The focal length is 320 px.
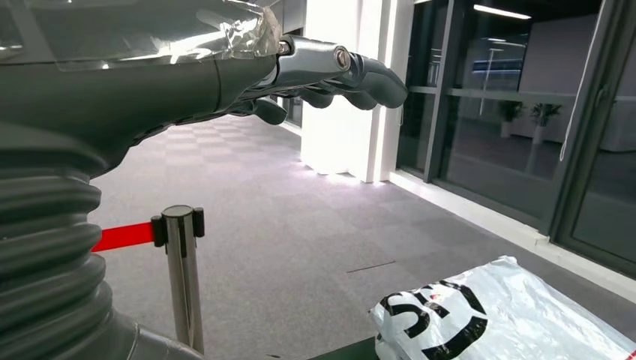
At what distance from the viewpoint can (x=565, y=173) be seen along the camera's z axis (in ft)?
7.410

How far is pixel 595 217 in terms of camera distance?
2.244m

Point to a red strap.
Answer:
[126, 236]

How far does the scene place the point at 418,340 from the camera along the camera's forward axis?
0.446 meters

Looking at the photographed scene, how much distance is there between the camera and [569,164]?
2.233 meters

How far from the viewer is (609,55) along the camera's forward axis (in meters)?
1.995
